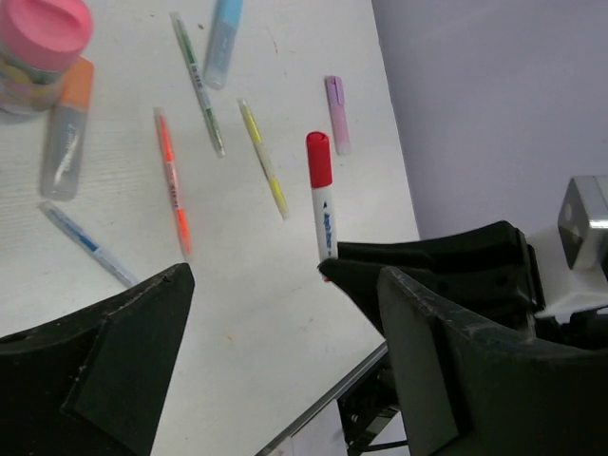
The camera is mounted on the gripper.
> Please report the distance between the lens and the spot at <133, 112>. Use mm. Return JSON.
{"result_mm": 350}
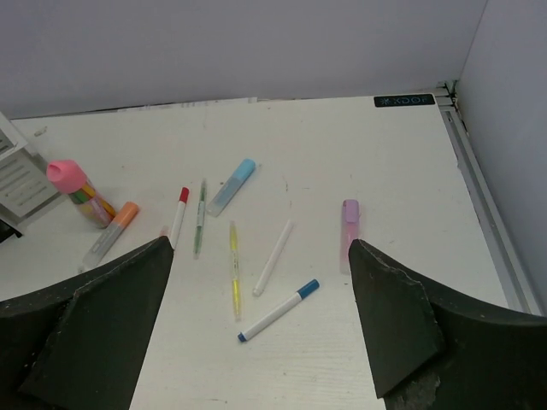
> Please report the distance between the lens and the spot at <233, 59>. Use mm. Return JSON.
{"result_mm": 659}
